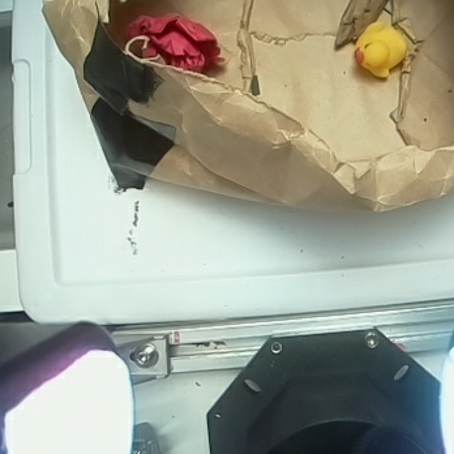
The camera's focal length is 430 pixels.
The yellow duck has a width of 1.3 in.
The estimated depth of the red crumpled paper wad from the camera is 10.3 in.
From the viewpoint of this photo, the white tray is 11.3 in away.
